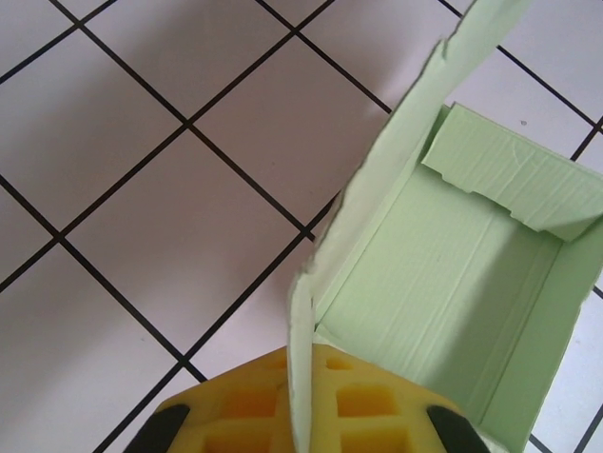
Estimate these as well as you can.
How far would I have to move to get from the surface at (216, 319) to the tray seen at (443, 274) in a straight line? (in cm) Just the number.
13.8
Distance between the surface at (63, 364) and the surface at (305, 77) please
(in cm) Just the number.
22.3
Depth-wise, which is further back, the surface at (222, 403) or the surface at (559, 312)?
surface at (559, 312)
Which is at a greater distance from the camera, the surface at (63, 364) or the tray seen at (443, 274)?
tray seen at (443, 274)
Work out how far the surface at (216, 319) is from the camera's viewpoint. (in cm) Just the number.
21.1
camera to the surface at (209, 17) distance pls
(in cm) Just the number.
25.4
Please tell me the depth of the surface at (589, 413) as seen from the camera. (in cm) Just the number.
22.0
